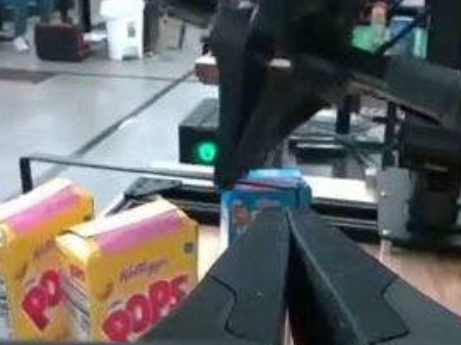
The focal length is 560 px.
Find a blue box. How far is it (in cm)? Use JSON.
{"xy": [272, 188], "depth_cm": 49.5}
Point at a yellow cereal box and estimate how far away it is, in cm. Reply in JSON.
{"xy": [130, 250], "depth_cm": 31.8}
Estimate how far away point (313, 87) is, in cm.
27.9
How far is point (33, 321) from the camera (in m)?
0.333
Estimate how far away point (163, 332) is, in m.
0.060
